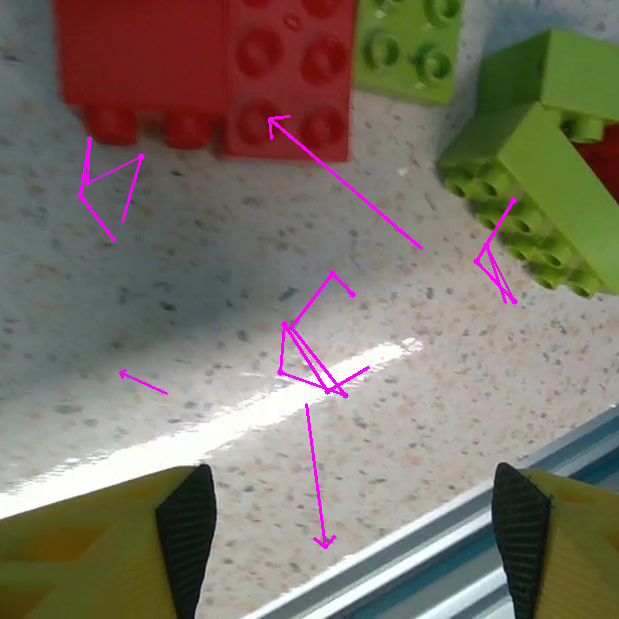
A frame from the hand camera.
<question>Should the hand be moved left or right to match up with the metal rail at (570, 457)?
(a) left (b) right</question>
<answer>(b)</answer>
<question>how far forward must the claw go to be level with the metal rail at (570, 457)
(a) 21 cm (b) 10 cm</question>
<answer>(b)</answer>
